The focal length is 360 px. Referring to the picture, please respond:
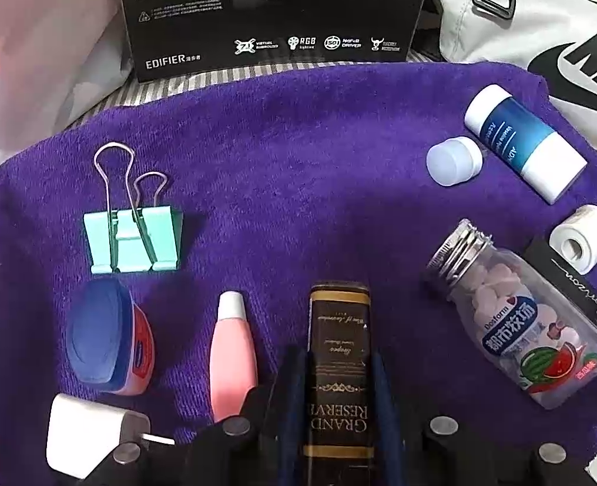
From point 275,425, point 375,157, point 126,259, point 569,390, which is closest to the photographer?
point 275,425

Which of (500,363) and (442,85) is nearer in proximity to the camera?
(500,363)

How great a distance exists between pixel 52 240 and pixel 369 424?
0.157 meters

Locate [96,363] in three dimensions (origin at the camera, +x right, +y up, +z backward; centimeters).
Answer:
(-6.1, -3.4, -9.1)

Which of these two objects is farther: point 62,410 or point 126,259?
point 126,259

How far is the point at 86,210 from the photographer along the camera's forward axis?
0.500 feet

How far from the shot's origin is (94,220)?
132mm

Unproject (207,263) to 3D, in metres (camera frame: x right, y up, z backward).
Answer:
(-0.038, -0.008, -0.147)

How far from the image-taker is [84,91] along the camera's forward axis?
197 mm

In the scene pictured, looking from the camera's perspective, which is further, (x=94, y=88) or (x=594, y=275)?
(x=94, y=88)

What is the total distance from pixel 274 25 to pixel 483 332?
0.226m

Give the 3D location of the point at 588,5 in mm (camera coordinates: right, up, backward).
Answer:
(203, 184, -155)

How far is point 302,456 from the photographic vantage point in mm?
101

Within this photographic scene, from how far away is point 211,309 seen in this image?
5.33 inches

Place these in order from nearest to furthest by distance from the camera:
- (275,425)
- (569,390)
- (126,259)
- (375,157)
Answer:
1. (275,425)
2. (569,390)
3. (126,259)
4. (375,157)

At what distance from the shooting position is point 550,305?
0.103m

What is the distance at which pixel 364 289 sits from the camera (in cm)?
13.0

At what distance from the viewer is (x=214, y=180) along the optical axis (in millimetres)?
171

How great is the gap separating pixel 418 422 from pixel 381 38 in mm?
258

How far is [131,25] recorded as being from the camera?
0.619 ft

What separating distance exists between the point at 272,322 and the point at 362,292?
0.117 ft

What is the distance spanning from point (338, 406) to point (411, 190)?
112mm

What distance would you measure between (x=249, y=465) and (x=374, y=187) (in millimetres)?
138
